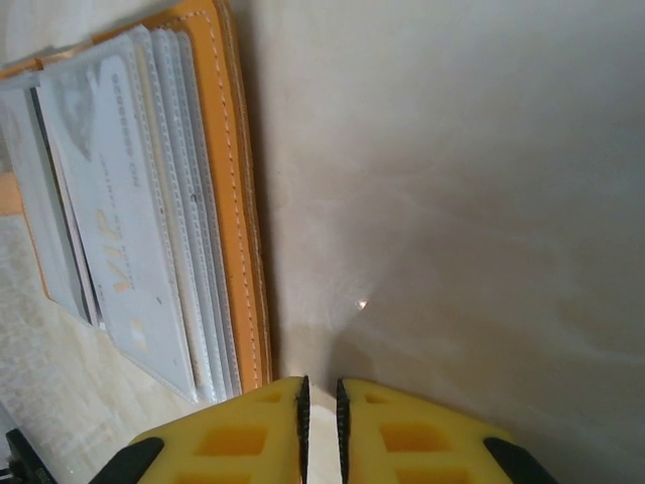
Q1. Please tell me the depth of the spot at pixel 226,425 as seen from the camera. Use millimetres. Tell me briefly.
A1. About 70 mm from the camera.

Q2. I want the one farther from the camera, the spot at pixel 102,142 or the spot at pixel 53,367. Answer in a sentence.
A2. The more distant is the spot at pixel 53,367.

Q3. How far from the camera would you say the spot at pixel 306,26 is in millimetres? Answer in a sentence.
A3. Its depth is about 72 mm.

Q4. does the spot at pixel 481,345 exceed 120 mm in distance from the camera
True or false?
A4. false

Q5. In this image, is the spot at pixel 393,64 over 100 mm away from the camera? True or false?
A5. false

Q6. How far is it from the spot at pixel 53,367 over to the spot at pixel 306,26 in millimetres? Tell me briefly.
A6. Just about 278 mm.

